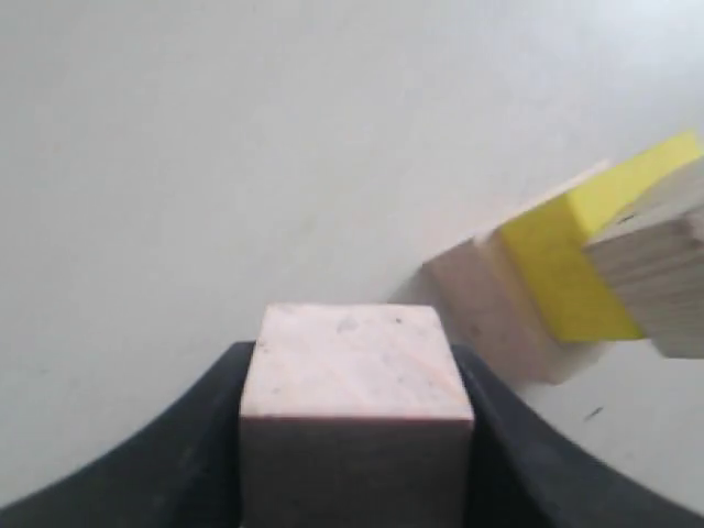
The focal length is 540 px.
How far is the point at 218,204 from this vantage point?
319 millimetres

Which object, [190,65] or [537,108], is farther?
[537,108]

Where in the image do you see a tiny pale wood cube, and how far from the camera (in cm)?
(358,375), 9.8 cm

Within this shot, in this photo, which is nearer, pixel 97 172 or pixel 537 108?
pixel 97 172

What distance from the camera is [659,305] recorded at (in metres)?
0.19

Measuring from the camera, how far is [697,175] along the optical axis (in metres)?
0.18

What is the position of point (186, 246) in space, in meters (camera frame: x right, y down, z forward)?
(-0.094, 0.004, 0.312)

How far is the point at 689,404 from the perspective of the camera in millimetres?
351

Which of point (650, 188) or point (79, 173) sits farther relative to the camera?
point (79, 173)

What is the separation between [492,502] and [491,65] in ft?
1.12

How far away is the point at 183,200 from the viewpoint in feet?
1.04

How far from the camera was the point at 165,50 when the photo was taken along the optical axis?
326mm

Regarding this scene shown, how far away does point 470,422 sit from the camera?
86 millimetres

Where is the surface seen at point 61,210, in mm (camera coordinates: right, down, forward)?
(-160, -16, 304)

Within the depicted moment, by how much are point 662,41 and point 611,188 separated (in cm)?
25.0

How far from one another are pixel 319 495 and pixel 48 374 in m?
0.28

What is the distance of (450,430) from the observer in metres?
0.09
